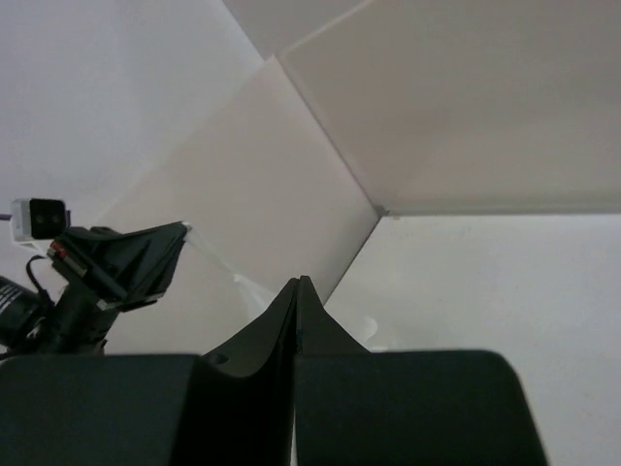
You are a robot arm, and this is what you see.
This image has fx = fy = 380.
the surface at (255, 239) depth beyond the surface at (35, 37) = 11.3 inches
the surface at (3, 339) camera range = 13.9 inches
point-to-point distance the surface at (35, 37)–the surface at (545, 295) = 41.0 inches
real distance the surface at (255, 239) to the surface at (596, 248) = 28.5 inches
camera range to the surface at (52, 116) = 27.9 inches
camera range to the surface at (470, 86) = 28.3 inches
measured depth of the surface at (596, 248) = 27.5 inches
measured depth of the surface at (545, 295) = 27.2 inches
